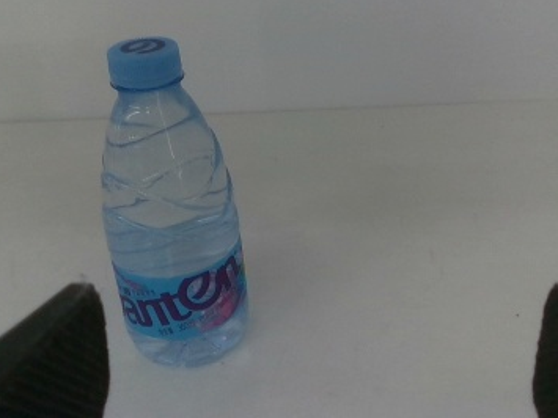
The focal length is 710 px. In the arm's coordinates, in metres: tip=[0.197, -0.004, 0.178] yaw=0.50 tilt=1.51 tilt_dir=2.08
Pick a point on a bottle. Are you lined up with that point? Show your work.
Bottle: at (170, 219)
Spot straight below the gripper: below the image
Gap right in the image ~ -0.064 m
Gap up in the image ~ 0.189 m
Image right, in the arm's axes = (cos(yaw), sin(yaw)) = (cos(0.50), sin(0.50)) = (0.878, 0.479)
Image up, in the arm's axes = (-sin(yaw), cos(yaw)) = (-0.479, 0.878)
Move = gap right * image right + gap up * image up = -0.064 * (0.878, 0.479) + 0.189 * (-0.479, 0.878) = (-0.147, 0.135) m
Goal = tip + move = (0.197, -0.004) + (-0.147, 0.135) = (0.050, 0.131) m
Length of the move = sqrt((-0.147)**2 + 0.135**2) = 0.200 m
Lined up (within 0.02 m)? 0.200 >= 0.02, so no
